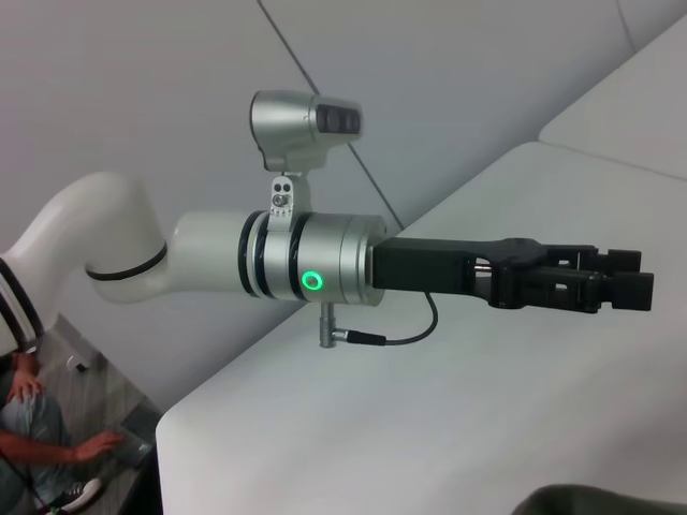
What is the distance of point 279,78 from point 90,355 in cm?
253.0

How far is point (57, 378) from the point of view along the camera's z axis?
10.084 ft

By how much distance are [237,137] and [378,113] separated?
6.87 inches

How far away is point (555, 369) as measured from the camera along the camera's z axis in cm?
52.3

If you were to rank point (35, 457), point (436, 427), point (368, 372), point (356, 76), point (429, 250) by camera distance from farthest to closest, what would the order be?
1. point (35, 457)
2. point (356, 76)
3. point (368, 372)
4. point (436, 427)
5. point (429, 250)

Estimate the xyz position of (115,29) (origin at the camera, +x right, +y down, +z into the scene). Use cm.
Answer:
(-23.9, -23.6, 67.0)

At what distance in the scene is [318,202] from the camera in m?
0.817

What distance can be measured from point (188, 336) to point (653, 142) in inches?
22.74

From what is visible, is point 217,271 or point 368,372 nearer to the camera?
point 217,271

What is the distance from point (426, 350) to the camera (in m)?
0.629

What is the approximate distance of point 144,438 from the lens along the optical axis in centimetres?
224.3

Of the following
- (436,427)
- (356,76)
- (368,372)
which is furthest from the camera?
(356,76)

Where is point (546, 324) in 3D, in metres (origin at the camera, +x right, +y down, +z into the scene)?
(0.171, 0.055, 0.567)

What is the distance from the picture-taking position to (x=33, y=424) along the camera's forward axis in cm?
220.6

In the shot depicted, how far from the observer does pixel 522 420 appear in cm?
50.3

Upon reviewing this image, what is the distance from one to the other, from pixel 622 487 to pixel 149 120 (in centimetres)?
57.4

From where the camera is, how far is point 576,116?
815 millimetres

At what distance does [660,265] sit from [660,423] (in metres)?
0.160

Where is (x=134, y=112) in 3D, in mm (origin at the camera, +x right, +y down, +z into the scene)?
(-231, -160, 706)

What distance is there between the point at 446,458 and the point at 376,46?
0.480m

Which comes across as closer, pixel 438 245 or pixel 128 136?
pixel 438 245

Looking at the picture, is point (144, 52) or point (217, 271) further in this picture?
point (144, 52)

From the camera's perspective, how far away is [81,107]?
686mm
